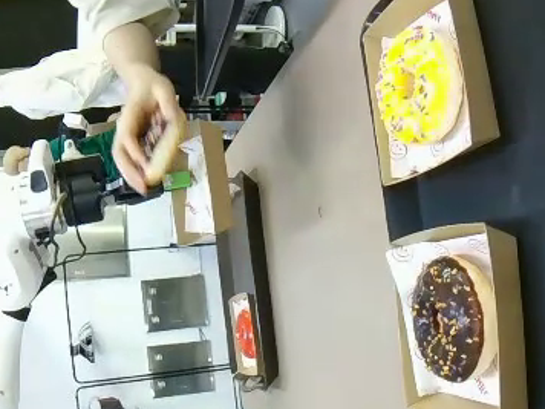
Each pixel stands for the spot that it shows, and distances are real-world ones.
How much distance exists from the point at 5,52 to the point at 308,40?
4719 millimetres

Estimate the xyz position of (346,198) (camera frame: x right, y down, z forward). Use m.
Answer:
(0.084, -0.008, 0.627)

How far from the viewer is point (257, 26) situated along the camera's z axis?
352.8 cm

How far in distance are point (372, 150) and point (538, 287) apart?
0.862ft

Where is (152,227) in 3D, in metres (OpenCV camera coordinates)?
(-1.020, 0.182, 4.653)

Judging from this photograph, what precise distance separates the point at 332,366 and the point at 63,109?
210.5 centimetres

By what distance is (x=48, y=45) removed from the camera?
15.323 ft

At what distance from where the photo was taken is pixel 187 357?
4.480 m

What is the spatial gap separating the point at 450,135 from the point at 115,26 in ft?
1.807

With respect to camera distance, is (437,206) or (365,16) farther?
(365,16)

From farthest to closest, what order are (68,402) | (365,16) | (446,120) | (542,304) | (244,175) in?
(68,402), (244,175), (365,16), (446,120), (542,304)

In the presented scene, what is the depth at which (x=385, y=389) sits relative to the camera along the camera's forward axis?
550mm

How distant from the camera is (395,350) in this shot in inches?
20.86

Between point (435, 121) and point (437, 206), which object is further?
point (437, 206)

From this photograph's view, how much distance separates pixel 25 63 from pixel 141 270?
216.2 centimetres

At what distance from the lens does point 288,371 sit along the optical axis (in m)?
0.860

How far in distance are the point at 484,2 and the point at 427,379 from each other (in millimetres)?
296

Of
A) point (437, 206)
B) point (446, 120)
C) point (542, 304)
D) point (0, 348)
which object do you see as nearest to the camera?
point (542, 304)

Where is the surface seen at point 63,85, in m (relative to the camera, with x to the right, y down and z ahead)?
(-0.940, -0.559, 2.372)

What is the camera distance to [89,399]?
4.208 m

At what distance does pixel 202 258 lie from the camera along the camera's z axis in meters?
4.698

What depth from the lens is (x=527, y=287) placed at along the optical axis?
342 mm
